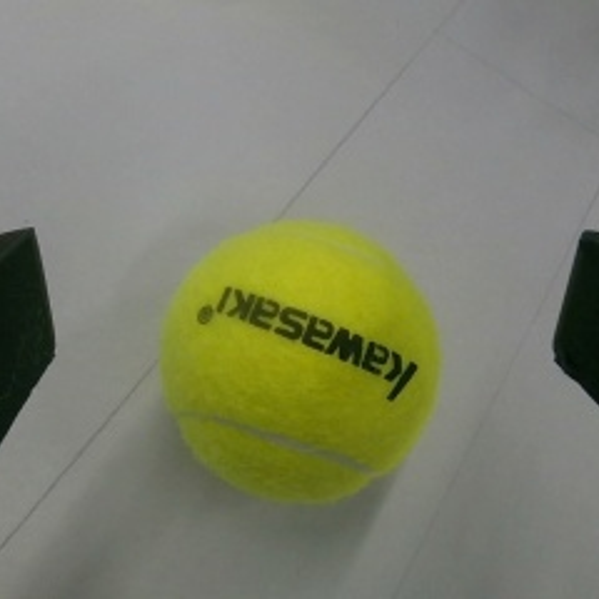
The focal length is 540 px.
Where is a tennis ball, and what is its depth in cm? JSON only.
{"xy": [300, 355], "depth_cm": 10.2}
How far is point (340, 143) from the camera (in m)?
0.201
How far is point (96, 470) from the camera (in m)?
0.142
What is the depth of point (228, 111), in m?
0.198
